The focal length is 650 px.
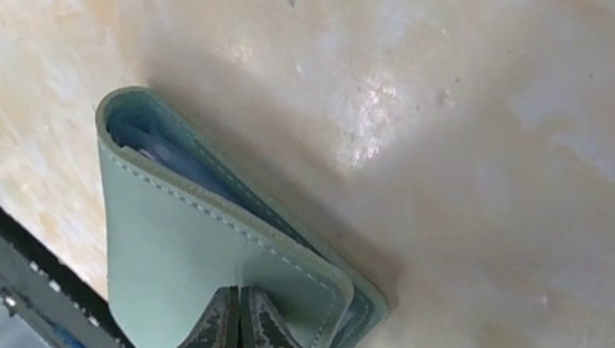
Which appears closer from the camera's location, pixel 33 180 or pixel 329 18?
pixel 329 18

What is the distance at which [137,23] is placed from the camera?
13.9 centimetres

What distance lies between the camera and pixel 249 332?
0.360 feet

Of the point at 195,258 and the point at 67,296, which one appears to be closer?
the point at 195,258

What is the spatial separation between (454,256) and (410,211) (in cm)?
1.1

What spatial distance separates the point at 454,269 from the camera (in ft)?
0.381

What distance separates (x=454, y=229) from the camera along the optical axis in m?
0.110

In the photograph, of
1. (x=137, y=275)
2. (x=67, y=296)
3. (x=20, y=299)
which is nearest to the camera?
(x=137, y=275)

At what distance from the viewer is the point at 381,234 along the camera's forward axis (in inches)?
4.89

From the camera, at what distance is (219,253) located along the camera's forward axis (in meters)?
0.141

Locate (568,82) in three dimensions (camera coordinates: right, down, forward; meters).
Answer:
(0.032, -0.011, 0.082)

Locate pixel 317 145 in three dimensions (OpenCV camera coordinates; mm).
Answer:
(2, -5, 122)

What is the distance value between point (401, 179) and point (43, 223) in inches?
8.76

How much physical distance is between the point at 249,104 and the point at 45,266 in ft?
0.863

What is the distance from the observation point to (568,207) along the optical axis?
0.093m

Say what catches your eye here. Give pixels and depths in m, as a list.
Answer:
- card holder (189, 244): 0.146 m

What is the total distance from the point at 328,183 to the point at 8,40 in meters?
0.124

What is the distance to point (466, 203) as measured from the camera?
10.5cm
